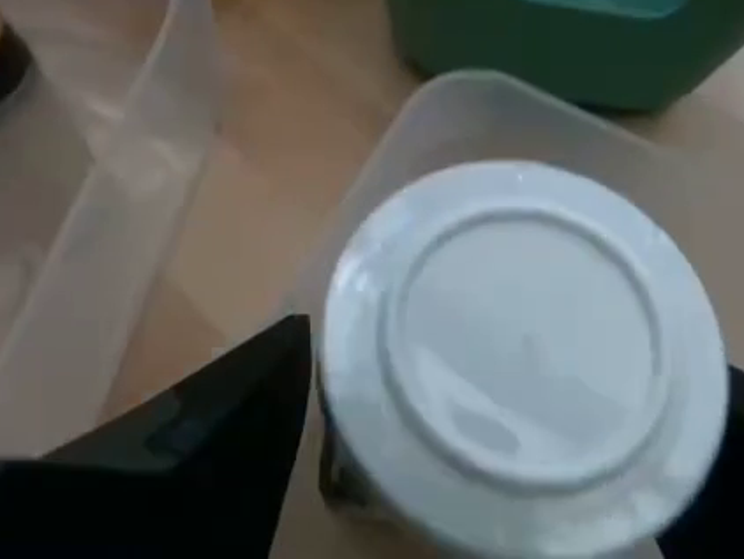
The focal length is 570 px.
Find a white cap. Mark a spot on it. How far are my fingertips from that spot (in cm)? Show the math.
Where the fingertips would meet: pixel (463, 337), depth ≈ 10.9 cm
White cap: pixel (524, 362), depth ≈ 6.6 cm
Forward = object depth - fingertip depth = 6.6 - 10.9 = -4.3 cm
Right of the fingertips ≈ 0.3 cm
Down from the fingertips ≈ -0.4 cm
Straight-line distance = √(forward² + right² + down²) = √((-4.3)² + 0.3² + (-0.4)²) = 4.3 cm
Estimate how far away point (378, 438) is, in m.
0.064
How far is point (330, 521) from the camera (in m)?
0.147
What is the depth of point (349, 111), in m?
0.207
